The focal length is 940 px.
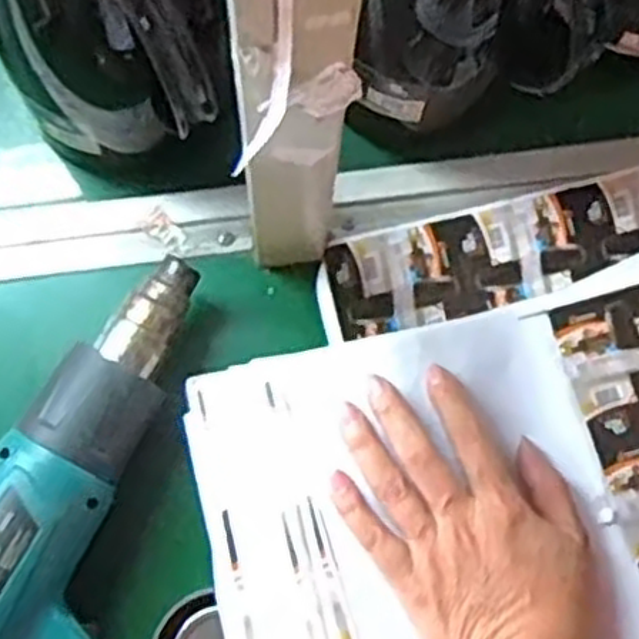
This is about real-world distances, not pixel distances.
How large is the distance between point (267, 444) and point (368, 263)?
5.26 inches

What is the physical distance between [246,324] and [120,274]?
80 mm

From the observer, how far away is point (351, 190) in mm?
568

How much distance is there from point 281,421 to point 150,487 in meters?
0.08

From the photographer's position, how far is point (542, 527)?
47.7cm

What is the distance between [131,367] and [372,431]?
13.2 cm

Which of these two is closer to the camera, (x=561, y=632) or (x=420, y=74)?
(x=561, y=632)

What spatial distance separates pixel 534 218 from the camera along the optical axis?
57.8cm

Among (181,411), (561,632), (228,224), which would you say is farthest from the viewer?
(228,224)

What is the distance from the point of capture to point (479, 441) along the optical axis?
488mm

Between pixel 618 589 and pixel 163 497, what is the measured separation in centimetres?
24.9

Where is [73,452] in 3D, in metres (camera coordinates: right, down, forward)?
(-0.125, 0.068, 0.475)

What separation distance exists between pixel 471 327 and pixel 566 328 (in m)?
0.06

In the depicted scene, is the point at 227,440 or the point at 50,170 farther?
the point at 50,170

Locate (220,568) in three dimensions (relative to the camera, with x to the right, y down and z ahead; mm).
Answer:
(-53, 132, 496)

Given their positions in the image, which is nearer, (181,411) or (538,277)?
(181,411)

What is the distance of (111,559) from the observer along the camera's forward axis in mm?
491

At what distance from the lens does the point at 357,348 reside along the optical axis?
51.2 cm

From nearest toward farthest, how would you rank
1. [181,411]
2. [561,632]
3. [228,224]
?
[561,632] → [181,411] → [228,224]

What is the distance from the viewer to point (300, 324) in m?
0.57

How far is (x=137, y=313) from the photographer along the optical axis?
1.656ft

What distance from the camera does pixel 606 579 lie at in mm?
506

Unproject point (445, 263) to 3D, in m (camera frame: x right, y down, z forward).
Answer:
(0.076, -0.034, 0.569)
